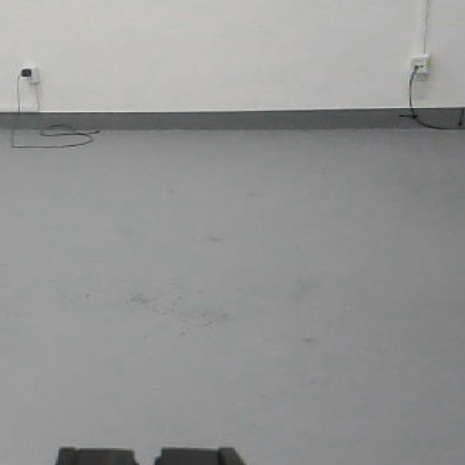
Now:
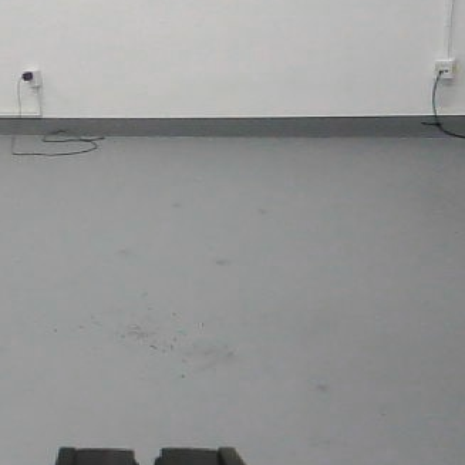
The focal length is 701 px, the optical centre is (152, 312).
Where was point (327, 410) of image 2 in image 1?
[313, 359]
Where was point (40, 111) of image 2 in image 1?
[38, 106]
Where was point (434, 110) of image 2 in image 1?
[410, 103]
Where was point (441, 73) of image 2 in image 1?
[417, 68]
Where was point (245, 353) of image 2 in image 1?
[238, 314]
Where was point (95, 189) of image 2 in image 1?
[94, 178]
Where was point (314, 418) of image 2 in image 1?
[302, 366]
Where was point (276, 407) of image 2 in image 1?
[268, 358]
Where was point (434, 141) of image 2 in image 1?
[411, 132]
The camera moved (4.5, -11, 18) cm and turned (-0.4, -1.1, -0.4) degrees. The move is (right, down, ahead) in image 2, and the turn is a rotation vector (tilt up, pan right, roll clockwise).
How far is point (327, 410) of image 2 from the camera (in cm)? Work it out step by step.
Match in image 1: (313, 359)
Lens distortion: small
Corrected for the turn = (313, 359) rotated by (0.4, 1.1, 0.4) degrees = (327, 355)
Disparity in y = 355 - 410 = -55 px
Pixels from centre = 355 - 312 = 43 px
Depth = (focal length * move down - pixels from centre * move ahead) / disparity = (701 * (-11) - 43 * 18) / (-55) = (-7711 - 774) / (-55) = -8485 / (-55) = 154.3 cm
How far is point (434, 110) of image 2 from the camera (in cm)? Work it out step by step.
Match in image 1: (410, 103)
Lens distortion: small
Corrected for the turn = (410, 103) rotated by (0.4, 1.1, 0.4) degrees = (427, 98)
Disparity in y = 98 - 110 = -12 px
Pixels from centre = 98 - 312 = -214 px
Depth = (focal length * move down - pixels from centre * move ahead) / disparity = (701 * (-11) - (-214) * 18) / (-12) = (-7711 - (-3852)) / (-12) = -3859 / (-12) = 321.6 cm
